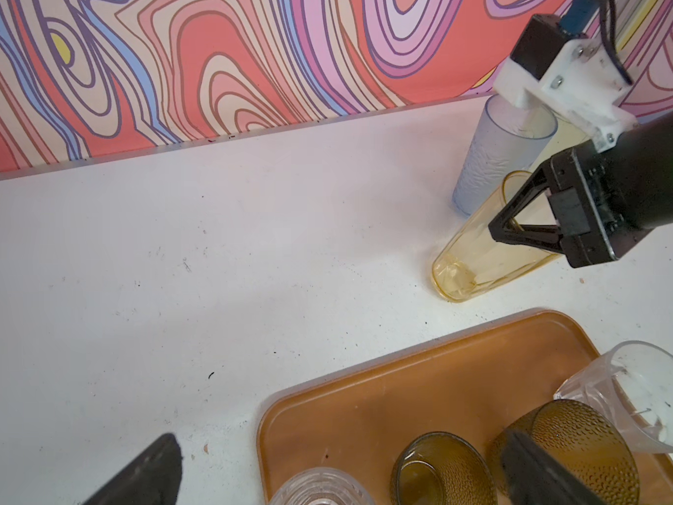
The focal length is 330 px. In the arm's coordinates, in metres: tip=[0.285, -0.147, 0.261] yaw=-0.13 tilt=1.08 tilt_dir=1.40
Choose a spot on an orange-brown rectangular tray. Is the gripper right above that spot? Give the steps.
Orange-brown rectangular tray: at (461, 387)
Spot straight below the gripper: (316, 498)
Gap right in the image ~ 0.152 m
Gap up in the image ~ 0.092 m
Image right, in the arm's axes = (cos(yaw), sin(yaw)) = (cos(-0.13), sin(-0.13)) = (0.992, -0.130)
Image up, in the arm's axes = (-sin(yaw), cos(yaw)) = (0.130, 0.992)
Move = gap right * image right + gap up * image up = 0.152 * (0.992, -0.130) + 0.092 * (0.130, 0.992) = (0.163, 0.072) m
Target = tip + move = (0.285, -0.147) + (0.163, 0.072) = (0.448, -0.075) m
Distance to move = sqrt(0.163**2 + 0.072**2) = 0.178 m
Lined up (within 0.02 m)? 0.178 >= 0.02, so no
